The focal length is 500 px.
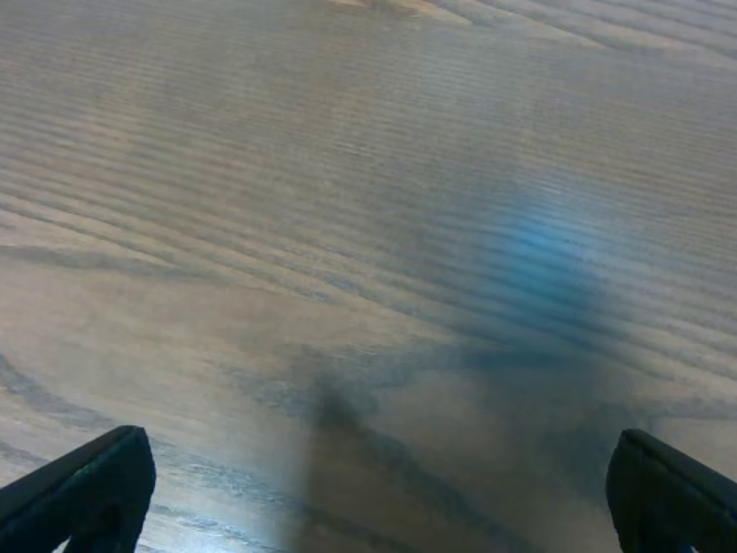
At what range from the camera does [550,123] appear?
0.780 feet

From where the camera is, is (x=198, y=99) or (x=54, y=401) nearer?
(x=54, y=401)

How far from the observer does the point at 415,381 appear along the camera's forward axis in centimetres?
18.6

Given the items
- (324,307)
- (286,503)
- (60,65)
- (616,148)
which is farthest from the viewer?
(60,65)

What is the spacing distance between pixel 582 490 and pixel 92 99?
27.7 centimetres

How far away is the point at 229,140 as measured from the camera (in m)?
0.24

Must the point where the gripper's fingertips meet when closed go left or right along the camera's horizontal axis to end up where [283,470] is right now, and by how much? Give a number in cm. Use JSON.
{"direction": "left", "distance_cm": 3.0}

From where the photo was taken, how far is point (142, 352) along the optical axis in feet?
0.63

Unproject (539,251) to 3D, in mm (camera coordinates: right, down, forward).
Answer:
(72, -11, 208)

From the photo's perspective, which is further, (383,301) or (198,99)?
(198,99)

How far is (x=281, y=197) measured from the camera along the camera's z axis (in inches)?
8.74

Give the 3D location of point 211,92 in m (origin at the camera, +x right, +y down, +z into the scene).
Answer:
(-0.078, -0.092, 0.249)

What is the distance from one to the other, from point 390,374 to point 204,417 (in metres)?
0.07

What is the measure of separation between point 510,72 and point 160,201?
0.597 ft

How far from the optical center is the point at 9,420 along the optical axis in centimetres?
18.2

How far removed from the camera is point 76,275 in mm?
207

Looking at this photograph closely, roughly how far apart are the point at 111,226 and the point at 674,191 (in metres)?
0.25

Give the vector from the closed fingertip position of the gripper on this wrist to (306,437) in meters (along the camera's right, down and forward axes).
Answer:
(-0.023, 0.023, 0.083)

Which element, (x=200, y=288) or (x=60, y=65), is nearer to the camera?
(x=200, y=288)

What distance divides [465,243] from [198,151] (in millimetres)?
130

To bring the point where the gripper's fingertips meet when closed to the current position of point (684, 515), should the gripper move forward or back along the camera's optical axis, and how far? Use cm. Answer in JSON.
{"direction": "back", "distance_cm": 2.3}

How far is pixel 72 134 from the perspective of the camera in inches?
9.40

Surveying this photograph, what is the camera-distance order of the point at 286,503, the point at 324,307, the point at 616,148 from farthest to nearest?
the point at 616,148, the point at 324,307, the point at 286,503

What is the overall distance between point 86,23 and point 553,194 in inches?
10.33

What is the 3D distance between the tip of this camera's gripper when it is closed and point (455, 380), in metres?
0.10

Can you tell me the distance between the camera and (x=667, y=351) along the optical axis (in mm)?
189

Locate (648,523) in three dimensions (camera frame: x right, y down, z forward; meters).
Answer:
(0.047, 0.041, 0.081)
